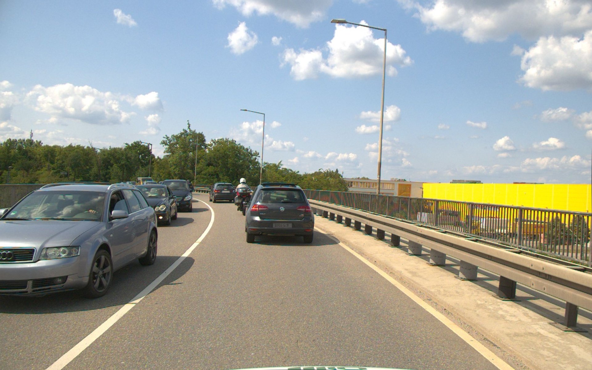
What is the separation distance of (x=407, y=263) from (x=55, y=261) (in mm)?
6006

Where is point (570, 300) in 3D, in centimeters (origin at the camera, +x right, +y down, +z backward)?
(251, 105, -462)

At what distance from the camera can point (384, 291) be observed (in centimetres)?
719

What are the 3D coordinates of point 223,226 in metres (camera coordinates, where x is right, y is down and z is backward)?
(-2.77, 1.49, -17.72)

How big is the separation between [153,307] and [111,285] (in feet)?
2.95

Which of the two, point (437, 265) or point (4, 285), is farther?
point (437, 265)

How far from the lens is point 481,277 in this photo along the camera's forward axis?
7838 millimetres

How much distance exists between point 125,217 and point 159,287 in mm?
1130

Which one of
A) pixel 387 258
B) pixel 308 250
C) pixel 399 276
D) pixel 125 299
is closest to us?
pixel 125 299

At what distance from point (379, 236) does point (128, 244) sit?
23.4 feet

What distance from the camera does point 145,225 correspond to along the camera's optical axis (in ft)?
28.8

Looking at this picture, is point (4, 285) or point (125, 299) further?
point (125, 299)

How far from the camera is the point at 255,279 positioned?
8.09 m

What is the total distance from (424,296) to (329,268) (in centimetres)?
261

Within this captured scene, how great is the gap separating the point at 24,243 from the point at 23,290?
0.63 metres

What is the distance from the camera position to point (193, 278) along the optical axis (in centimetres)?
804

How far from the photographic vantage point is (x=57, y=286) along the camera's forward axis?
597cm

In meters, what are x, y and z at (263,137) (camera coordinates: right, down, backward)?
(-3.98, -4.48, -52.84)

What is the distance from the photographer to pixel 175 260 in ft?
32.5

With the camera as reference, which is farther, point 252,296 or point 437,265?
point 437,265

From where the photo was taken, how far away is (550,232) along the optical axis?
1026 centimetres

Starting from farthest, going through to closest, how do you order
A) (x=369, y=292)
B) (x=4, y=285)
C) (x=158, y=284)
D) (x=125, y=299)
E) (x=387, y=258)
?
(x=387, y=258), (x=158, y=284), (x=369, y=292), (x=125, y=299), (x=4, y=285)

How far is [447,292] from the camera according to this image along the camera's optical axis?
22.6 ft
